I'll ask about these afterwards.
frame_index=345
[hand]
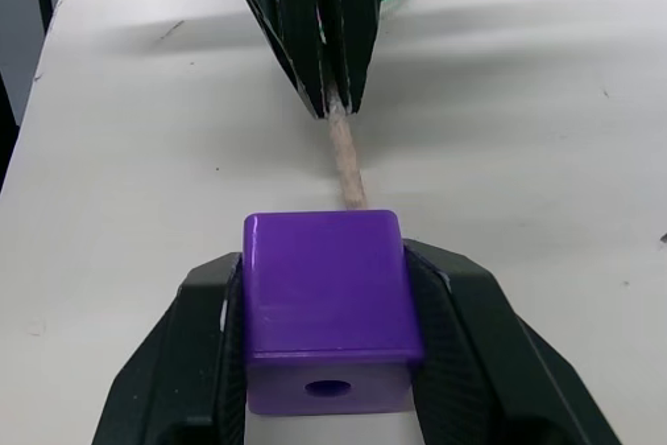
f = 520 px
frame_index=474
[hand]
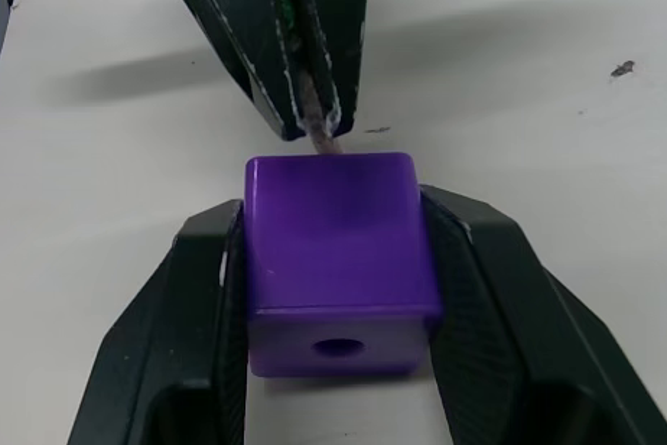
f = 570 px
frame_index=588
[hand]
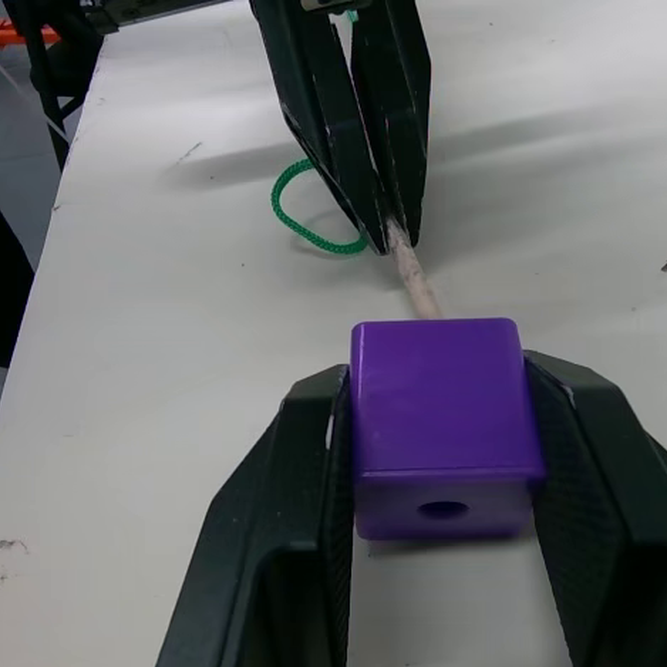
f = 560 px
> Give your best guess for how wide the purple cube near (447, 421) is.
27mm
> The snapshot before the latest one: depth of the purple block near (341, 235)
83mm
